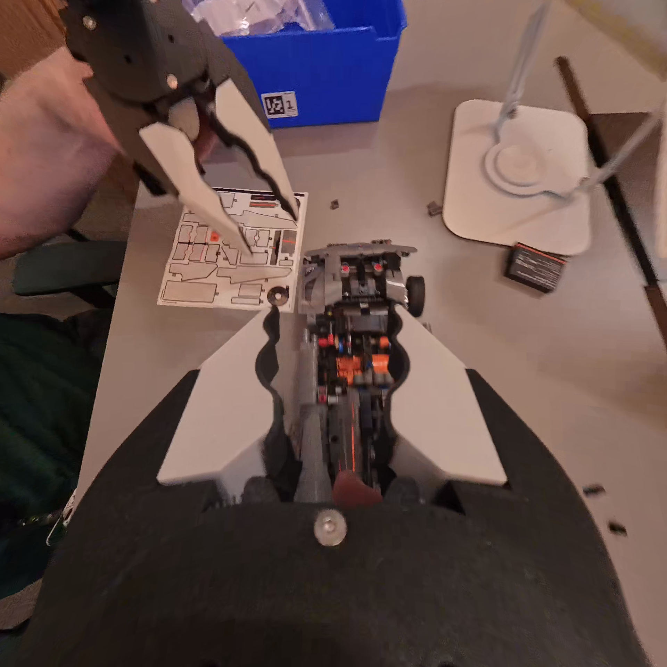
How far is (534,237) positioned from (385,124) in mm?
243

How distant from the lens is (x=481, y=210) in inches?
13.24

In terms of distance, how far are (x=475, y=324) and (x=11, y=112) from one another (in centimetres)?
44.4

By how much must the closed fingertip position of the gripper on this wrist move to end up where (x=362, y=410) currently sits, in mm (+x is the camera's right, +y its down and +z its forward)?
(21, 71, 52)

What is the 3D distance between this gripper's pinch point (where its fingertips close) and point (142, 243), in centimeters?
30.0

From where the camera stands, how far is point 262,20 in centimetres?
34.0

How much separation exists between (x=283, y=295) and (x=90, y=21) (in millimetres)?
219

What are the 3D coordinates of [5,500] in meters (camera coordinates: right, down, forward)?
(-0.332, 0.169, 0.283)

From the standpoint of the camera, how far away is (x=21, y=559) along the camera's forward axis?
0.30 metres

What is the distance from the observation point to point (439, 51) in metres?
0.42

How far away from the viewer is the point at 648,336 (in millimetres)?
293

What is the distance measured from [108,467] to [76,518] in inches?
0.40

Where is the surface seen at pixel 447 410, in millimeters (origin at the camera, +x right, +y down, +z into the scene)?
(31, 21, 77)

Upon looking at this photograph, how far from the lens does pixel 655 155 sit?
1.188 feet

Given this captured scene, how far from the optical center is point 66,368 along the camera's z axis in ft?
1.23

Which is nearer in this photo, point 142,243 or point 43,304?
point 142,243

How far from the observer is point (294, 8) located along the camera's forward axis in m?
0.34

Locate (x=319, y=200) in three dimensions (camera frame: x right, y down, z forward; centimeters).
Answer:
(-1.7, -16.5, 34.6)

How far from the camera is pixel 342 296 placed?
0.27 m

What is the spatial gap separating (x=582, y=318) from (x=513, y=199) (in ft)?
0.52

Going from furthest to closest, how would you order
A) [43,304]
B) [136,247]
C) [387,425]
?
[43,304], [136,247], [387,425]

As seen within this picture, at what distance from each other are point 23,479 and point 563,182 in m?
0.70

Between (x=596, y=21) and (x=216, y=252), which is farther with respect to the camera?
(x=216, y=252)

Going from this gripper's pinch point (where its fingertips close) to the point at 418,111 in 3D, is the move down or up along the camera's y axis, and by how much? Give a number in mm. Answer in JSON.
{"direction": "up", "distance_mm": 292}

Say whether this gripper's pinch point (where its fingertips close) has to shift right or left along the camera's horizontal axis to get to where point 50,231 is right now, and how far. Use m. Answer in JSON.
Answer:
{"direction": "left", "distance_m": 0.323}

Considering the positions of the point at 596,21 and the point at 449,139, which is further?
the point at 449,139

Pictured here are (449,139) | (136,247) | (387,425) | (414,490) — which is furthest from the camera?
(449,139)
